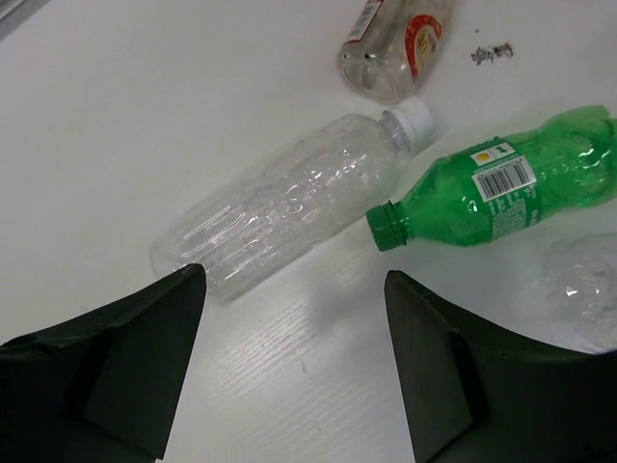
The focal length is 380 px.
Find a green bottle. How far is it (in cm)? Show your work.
Pixel: (492, 190)
Edges: (483, 144), (513, 231)
Apparent size = √((513 - 483)² + (231 - 144)²) = 92 px
Real size ≈ 5.6 cm
Depth = focal length · real size / apparent size = 380 · 5.6 / 92 = 23.1 cm
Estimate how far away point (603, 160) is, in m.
0.218
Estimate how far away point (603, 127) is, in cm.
21.8
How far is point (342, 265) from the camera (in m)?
0.284
